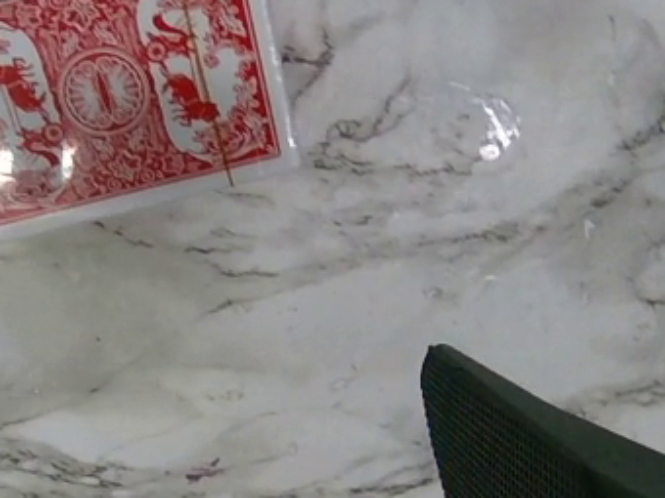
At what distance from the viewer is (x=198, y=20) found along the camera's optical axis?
18.4cm

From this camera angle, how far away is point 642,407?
289 millimetres

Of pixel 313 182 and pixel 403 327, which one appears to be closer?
pixel 313 182

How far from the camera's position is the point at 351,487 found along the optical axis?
0.926ft

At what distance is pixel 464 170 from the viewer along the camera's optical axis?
235 mm

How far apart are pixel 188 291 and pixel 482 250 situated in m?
0.093

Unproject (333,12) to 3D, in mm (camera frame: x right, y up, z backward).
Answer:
(0, 63, -208)

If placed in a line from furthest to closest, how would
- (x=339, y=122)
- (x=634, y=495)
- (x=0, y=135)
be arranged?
(x=339, y=122) > (x=0, y=135) > (x=634, y=495)

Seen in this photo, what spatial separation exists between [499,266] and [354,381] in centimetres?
6.0

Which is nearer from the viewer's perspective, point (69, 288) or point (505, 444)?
point (505, 444)

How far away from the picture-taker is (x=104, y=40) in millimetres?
181

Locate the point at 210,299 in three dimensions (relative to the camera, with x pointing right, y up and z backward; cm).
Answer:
(-3.9, -1.6, -23.8)

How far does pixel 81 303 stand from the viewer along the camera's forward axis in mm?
230

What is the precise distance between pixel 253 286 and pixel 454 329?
0.227ft

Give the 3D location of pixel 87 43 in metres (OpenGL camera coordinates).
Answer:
(-0.060, 0.050, -0.181)

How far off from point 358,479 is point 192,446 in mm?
63

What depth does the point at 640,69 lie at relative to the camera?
232mm

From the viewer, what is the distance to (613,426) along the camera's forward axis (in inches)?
11.44

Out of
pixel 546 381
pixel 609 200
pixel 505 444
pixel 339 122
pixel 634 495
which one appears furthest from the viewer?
pixel 546 381

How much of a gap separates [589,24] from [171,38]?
116 mm

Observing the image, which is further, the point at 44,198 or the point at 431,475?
the point at 431,475

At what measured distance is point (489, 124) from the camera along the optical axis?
0.230 metres
